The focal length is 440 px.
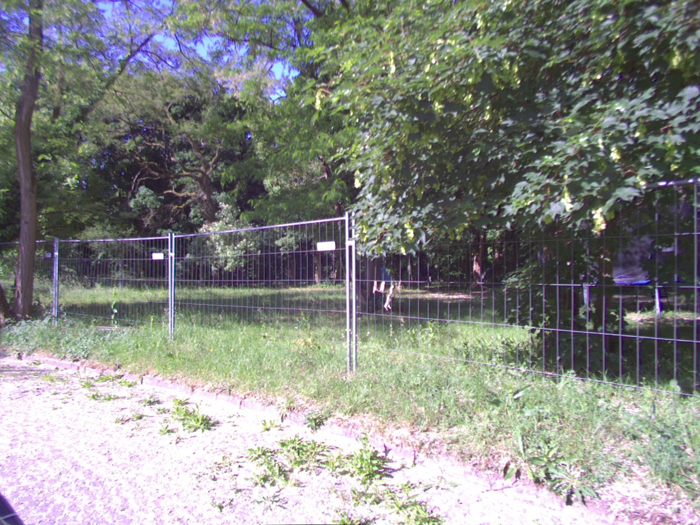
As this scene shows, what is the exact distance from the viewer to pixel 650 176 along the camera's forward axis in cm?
288

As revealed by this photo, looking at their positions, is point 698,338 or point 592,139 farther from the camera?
point 698,338

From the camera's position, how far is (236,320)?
993cm

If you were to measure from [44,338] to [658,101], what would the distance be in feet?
28.8

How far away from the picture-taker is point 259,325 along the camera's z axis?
30.3ft

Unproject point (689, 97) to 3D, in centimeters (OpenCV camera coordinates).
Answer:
(213, -101, 290)

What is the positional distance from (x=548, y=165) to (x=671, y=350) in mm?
4153

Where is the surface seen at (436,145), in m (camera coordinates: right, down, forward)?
(0.67, -0.90, 3.49)

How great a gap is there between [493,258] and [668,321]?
23.9 metres

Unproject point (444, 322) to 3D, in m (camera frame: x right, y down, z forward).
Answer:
(2.07, 1.29, 9.84)

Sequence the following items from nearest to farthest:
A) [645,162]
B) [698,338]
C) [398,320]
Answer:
[645,162]
[698,338]
[398,320]

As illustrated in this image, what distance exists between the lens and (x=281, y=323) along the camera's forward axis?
9777 mm

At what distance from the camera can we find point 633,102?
2773 mm

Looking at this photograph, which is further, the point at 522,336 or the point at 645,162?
the point at 522,336

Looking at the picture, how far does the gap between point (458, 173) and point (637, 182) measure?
1.23 metres

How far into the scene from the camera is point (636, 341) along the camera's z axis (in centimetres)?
552

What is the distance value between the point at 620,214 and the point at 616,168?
1.17 ft

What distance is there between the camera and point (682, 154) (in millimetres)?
3224

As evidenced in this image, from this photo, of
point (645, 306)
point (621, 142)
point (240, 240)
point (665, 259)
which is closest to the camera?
point (621, 142)

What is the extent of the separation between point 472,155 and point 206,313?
998cm

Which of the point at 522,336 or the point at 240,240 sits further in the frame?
the point at 240,240

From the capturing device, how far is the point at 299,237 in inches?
1028

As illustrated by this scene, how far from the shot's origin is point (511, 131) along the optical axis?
3.71 metres
